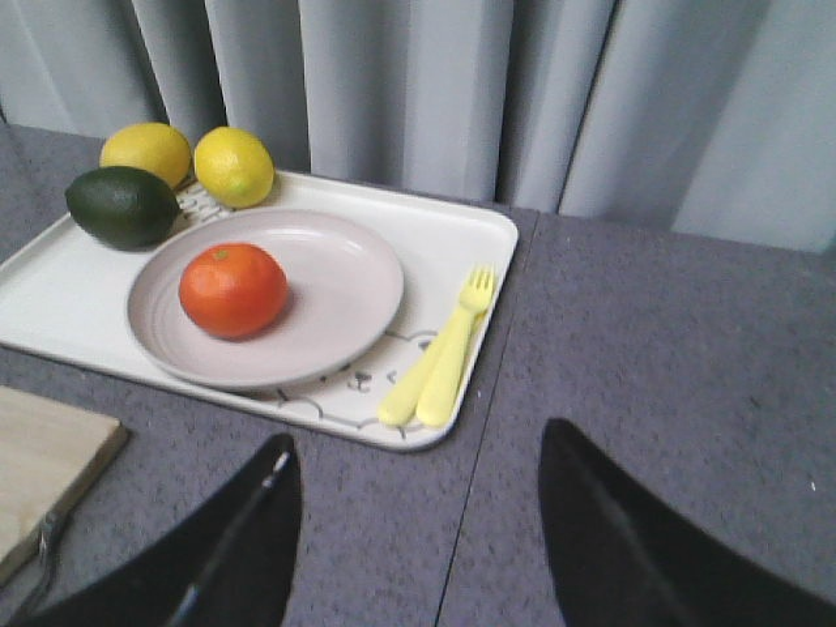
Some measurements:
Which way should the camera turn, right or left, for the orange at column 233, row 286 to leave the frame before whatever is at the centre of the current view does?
right

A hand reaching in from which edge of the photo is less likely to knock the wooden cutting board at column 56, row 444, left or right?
right

